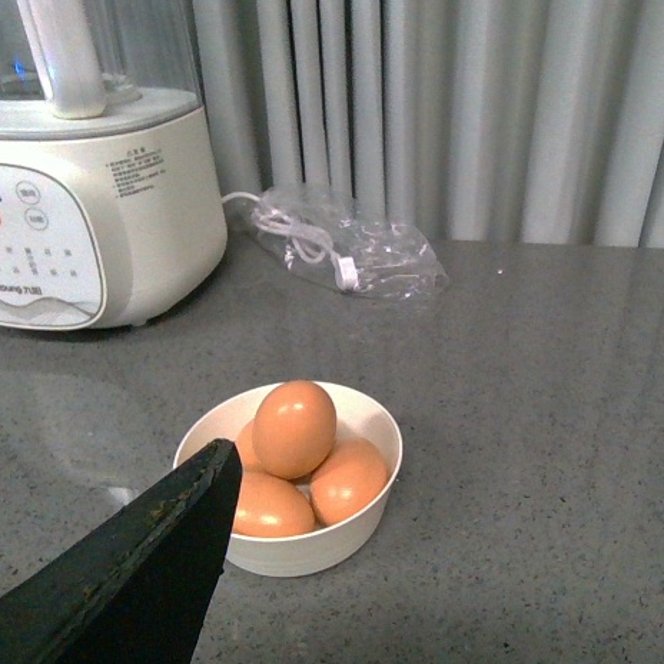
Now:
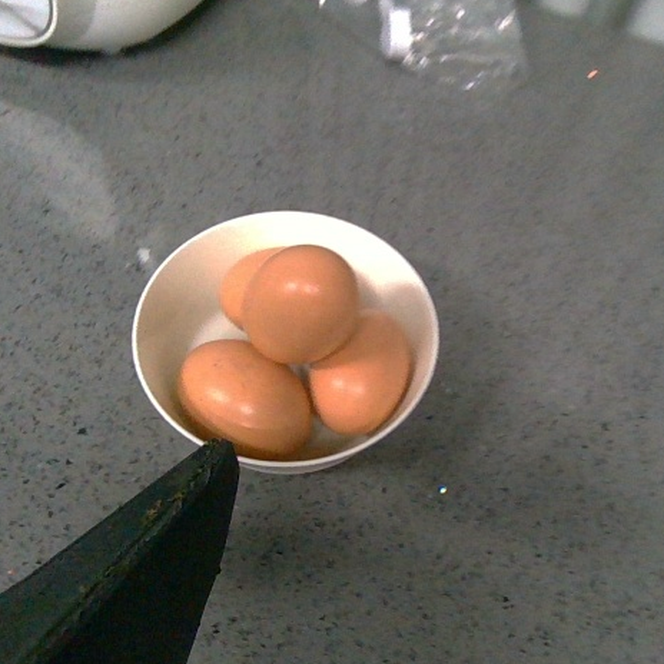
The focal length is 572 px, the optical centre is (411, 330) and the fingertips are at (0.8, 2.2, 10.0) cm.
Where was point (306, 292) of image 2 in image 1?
[294, 409]
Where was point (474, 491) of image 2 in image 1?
[462, 566]
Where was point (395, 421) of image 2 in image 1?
[376, 497]
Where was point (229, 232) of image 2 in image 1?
[237, 403]
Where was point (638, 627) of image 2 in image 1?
[630, 647]
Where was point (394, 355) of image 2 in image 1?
[371, 460]
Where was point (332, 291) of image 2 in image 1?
[313, 406]
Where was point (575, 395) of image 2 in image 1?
[533, 481]
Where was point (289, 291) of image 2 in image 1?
[282, 412]
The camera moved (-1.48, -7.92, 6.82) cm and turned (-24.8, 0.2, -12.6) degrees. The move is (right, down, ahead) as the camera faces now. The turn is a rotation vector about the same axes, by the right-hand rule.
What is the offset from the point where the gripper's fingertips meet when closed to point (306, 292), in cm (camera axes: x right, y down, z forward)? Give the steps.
Same point in image 1: (294, 409)
Lens distortion: small
Without the rotation = (294, 409) rotated by (24.8, -0.2, 12.6) degrees = (300, 128)
Parallax in y = 128 − 292 = -164 px
Pixels from centre = 128 − 330 = -202 px
Depth = (focal length × move down − pixels from centre × move ahead) ÷ parallax = (572 × (-7.92) − (-202) × 6.82) ÷ (-164) = (-4530.24 − (-1377.64)) ÷ (-164) = -3152.6 ÷ (-164) = 19.2 cm
Right of the camera = (x − centre x) × depth ÷ focal length = (306 − 411) × 19.2 ÷ 572 = -3.5 cm
Down from the camera = (y − centre y) × depth ÷ focal length = (292 − 330) × 19.2 ÷ 572 = -1.3 cm
Offset = (right, down, depth) − fingertips = (-3.5, -1.3, 19.2) − (0.8, 2.2, 10.0) = (-4.3, -3.5, 9.2) cm
Between the fingers? no
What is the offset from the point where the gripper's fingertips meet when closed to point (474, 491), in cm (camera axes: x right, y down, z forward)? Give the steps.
Same point in image 1: (462, 566)
Lens distortion: small
Without the rotation = (462, 566) rotated by (24.8, -0.2, 12.6) degrees = (434, 313)
Parallax in y = 313 − 491 = -178 px
Pixels from centre = 313 − 330 = -17 px
Depth = (focal length × move down − pixels from centre × move ahead) ÷ parallax = (572 × (-7.92) − (-17) × 6.82) ÷ (-178) = (-4530.24 − (-115.94)) ÷ (-178) = -4414.3 ÷ (-178) = 24.8 cm
Right of the camera = (x − centre x) × depth ÷ focal length = (474 − 411) × 24.8 ÷ 572 = 2.7 cm
Down from the camera = (y − centre y) × depth ÷ focal length = (491 − 330) × 24.8 ÷ 572 = 7.0 cm
Offset = (right, down, depth) − fingertips = (2.7, 7.0, 24.8) − (0.8, 2.2, 10.0) = (1.9, 4.8, 14.8) cm
Between the fingers? no
